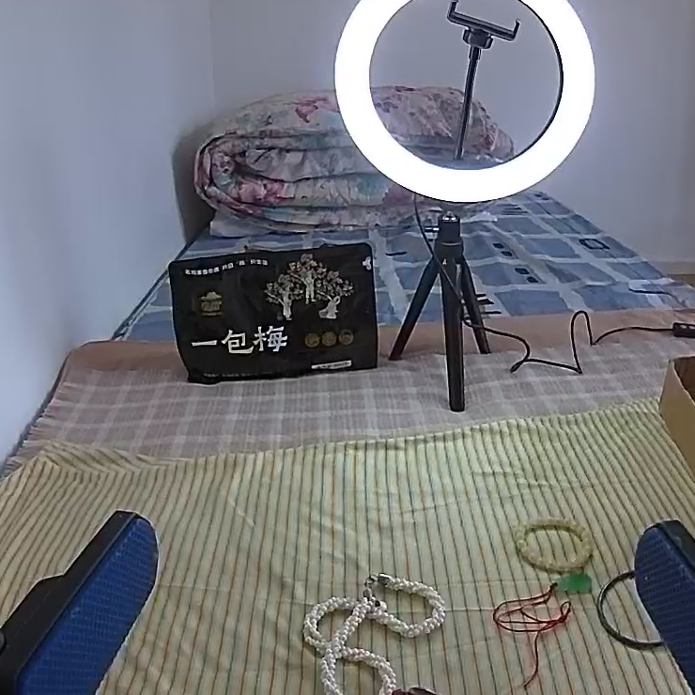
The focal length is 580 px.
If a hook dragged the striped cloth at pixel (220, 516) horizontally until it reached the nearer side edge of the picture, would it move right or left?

Left

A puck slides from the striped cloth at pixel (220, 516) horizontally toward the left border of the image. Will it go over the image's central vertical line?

No

